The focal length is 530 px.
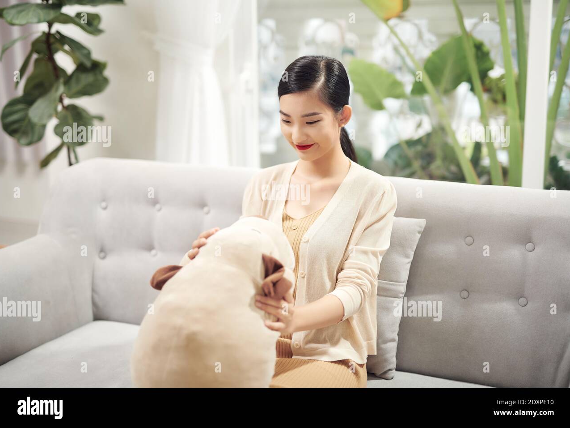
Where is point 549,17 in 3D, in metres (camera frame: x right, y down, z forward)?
(1.09, -0.81, 2.20)

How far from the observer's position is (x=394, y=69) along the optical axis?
9.35ft

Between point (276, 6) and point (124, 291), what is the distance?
1.87 metres

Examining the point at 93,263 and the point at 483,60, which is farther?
the point at 483,60

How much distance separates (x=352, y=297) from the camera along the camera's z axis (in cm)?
120

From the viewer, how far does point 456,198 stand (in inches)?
58.3

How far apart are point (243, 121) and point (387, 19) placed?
35.8 inches

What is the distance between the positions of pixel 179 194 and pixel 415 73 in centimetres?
156

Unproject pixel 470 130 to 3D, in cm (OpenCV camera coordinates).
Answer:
(98, -44, 281)

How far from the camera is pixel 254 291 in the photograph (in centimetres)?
104

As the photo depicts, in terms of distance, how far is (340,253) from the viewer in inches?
49.8

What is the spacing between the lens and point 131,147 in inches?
121

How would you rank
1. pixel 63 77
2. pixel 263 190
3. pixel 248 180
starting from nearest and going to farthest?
pixel 263 190, pixel 248 180, pixel 63 77

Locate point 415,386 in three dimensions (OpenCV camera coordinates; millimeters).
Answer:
(338, 448, 1381)

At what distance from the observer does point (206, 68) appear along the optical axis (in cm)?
276

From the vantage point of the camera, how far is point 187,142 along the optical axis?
110 inches

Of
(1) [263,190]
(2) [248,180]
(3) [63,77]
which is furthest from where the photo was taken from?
(3) [63,77]

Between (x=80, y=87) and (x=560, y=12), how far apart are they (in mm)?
2173

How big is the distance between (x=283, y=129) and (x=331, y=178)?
0.18 m

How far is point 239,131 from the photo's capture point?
289cm

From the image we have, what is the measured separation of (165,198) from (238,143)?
3.99ft

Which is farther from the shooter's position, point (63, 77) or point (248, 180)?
point (63, 77)

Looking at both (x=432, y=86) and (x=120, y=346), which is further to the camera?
(x=432, y=86)
